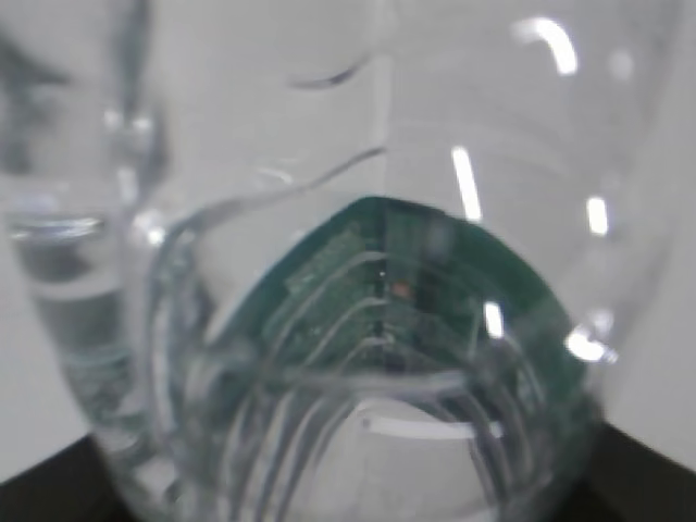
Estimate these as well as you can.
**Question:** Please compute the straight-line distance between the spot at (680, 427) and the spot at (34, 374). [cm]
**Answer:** 33.8 centimetres.

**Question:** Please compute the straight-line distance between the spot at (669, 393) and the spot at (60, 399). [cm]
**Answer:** 34.3 centimetres.

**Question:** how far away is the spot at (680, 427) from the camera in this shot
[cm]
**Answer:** 22.5 centimetres.

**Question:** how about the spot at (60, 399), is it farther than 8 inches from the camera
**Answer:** Yes.

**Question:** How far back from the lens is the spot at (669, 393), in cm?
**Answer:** 23.3 centimetres.

